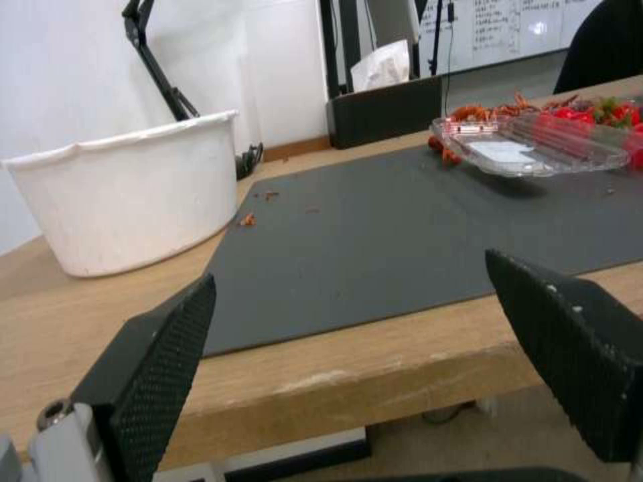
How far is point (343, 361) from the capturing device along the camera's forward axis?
6.10 inches

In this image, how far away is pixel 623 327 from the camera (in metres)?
0.07

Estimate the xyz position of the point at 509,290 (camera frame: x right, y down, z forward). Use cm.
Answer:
(5.9, 1.1, 10.2)

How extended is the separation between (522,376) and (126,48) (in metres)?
0.82

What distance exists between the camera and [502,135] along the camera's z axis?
0.38 m

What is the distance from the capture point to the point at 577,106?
40.7 centimetres

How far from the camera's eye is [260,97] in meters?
0.70

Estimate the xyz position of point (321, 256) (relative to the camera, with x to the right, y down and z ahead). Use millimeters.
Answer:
(1, 8, 251)

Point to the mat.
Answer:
(349,201)

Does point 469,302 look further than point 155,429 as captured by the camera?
Yes

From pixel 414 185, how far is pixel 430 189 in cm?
2.7

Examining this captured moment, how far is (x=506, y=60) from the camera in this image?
2513 mm

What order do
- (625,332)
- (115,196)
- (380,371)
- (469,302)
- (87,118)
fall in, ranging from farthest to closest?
(87,118)
(115,196)
(469,302)
(380,371)
(625,332)

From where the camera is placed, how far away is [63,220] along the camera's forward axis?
11.19 inches

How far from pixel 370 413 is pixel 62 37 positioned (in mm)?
855

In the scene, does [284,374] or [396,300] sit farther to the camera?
[396,300]

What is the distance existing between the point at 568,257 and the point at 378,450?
3.171 ft

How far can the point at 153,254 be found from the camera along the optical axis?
308mm
